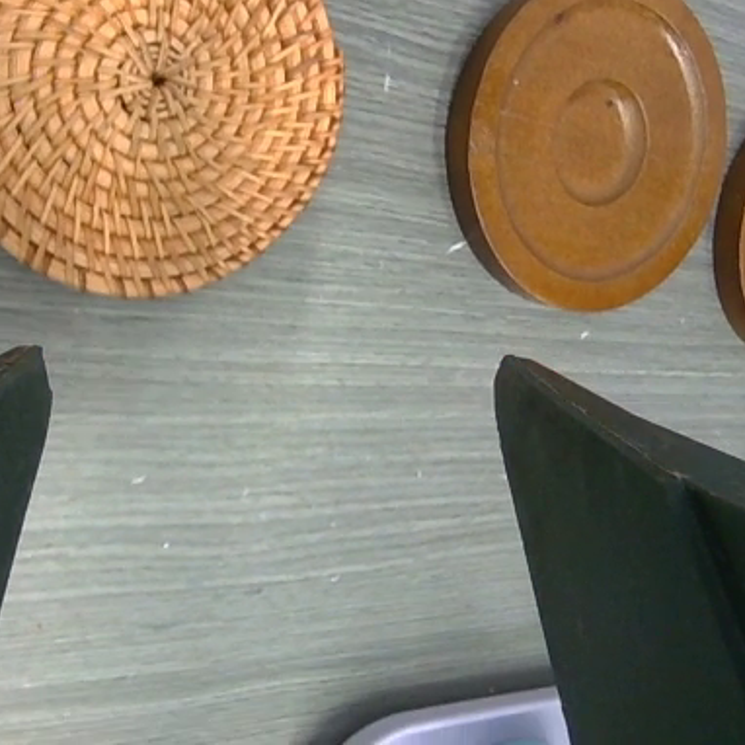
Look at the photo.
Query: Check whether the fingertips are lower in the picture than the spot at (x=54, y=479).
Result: No.
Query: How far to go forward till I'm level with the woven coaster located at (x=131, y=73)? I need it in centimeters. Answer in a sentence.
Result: Along the gripper's pointing direction, the woven coaster located at (x=131, y=73) lies ahead of the fingertips by 7.5 centimeters.
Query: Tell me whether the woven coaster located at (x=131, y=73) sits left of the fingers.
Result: yes
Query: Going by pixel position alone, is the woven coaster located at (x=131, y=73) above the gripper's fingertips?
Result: Yes.
